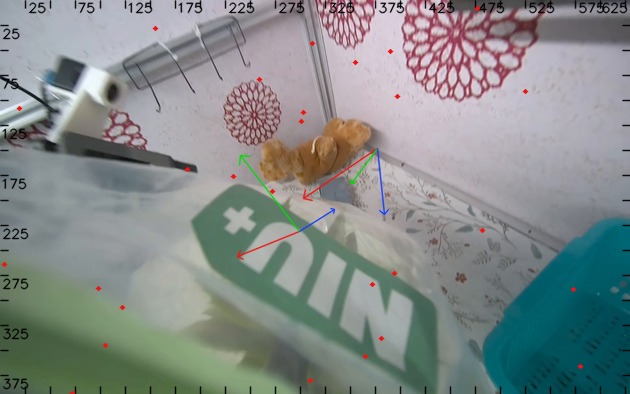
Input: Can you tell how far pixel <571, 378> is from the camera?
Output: From the lens, pixel <571, 378> is about 10.4 inches away.
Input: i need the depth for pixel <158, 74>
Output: The distance from the camera to pixel <158, 74> comes out to 18.6 inches.
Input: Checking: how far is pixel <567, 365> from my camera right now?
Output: The depth at pixel <567, 365> is 10.7 inches.
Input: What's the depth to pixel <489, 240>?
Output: From where the picture was taken, pixel <489, 240> is about 15.7 inches away.
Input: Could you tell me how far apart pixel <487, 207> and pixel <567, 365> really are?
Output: Straight-line distance, pixel <487, 207> to pixel <567, 365>: 10.1 inches.
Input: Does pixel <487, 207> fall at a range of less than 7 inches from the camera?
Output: No.
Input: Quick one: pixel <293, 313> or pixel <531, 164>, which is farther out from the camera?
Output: Between pixel <531, 164> and pixel <293, 313>, the more distant from the lens is pixel <531, 164>.
